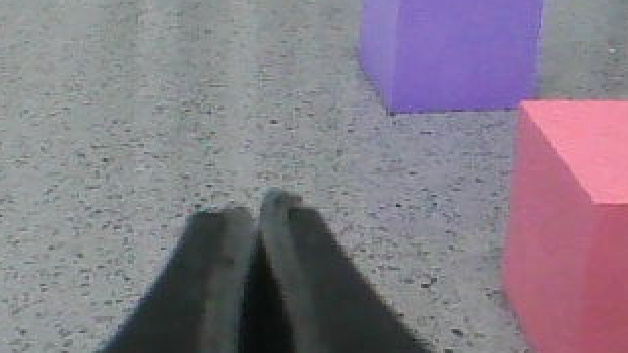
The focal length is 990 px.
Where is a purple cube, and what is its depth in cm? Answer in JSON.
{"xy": [450, 7], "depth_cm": 39.9}
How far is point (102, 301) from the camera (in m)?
0.284
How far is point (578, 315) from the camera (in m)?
0.234
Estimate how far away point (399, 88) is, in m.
0.409
